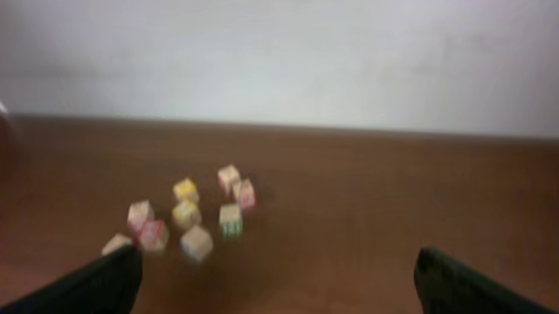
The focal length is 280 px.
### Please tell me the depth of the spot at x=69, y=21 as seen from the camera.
25.4 inches.

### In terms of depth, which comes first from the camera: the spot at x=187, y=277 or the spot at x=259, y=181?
The spot at x=187, y=277.

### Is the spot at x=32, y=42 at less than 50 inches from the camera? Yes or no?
Yes.

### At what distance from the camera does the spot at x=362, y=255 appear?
15.3 inches.

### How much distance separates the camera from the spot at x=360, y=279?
14.3 inches.

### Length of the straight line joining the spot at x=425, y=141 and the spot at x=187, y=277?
20.3 inches.

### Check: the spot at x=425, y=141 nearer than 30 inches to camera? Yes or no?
Yes.

